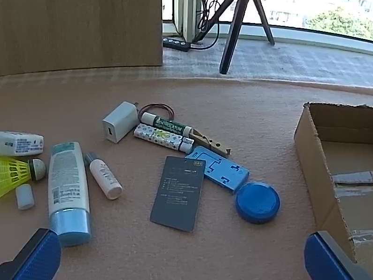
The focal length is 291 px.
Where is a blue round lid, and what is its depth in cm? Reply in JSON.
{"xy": [258, 201], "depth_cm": 31.2}
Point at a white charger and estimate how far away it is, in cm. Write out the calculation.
Location: (120, 121)
Opposite edges: (104, 136), (136, 107)
Apparent span = √((136 − 104)² + (136 − 107)²) = 43 px
True span ≈ 5.9 cm
Distance = focal length × true span / apparent span = 291 × 5.9 / 43 = 39.9 cm
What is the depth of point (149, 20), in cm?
48.0
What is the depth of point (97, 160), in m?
0.345
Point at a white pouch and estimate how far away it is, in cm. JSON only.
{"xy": [13, 144], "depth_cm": 30.3}
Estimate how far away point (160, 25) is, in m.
0.487
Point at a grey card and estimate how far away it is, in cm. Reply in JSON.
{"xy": [179, 193], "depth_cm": 33.0}
